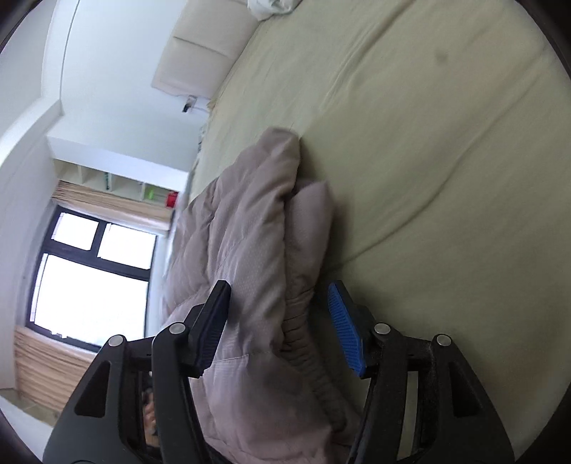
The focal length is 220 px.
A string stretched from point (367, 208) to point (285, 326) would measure eight centimetres.
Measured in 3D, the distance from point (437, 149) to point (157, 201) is two hundred fifty-two centimetres.
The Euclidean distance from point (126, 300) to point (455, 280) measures two hundred forty-six centimetres.
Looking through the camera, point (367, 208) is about twelve centimetres away.
